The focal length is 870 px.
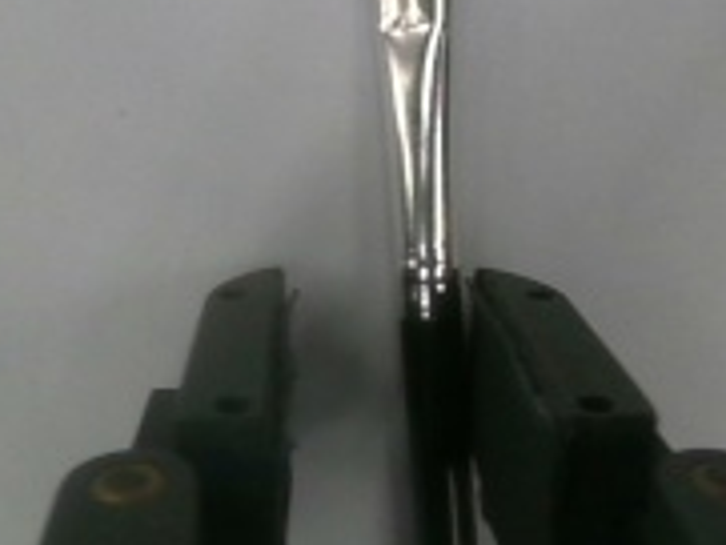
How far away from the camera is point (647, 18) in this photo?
0.11 meters

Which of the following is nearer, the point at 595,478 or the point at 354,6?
the point at 595,478

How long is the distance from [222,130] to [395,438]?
4.3cm

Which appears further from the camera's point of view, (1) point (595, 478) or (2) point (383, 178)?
(2) point (383, 178)

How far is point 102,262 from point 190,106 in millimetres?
21

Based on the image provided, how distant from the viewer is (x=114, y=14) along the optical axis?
0.10 metres

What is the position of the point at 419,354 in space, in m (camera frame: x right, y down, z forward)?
(0.006, 0.009, 0.100)

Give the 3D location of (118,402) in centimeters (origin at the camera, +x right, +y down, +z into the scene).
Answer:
(-3.0, 1.6, 10.4)

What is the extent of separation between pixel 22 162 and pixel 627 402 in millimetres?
72

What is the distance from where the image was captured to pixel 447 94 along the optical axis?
0.10m

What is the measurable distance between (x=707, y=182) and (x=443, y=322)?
0.04 metres

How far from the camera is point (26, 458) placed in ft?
0.34

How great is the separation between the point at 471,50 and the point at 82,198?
0.05 meters

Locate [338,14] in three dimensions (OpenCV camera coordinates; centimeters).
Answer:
(-0.3, -3.0, 10.3)

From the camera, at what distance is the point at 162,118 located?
0.333 ft

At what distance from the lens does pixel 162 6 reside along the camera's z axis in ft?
0.33

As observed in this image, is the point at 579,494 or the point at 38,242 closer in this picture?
the point at 579,494

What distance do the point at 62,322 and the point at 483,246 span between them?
0.170 feet

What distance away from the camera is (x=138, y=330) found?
4.07 inches

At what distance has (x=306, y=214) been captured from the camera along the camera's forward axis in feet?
0.34

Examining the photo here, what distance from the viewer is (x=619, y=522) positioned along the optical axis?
0.231 ft
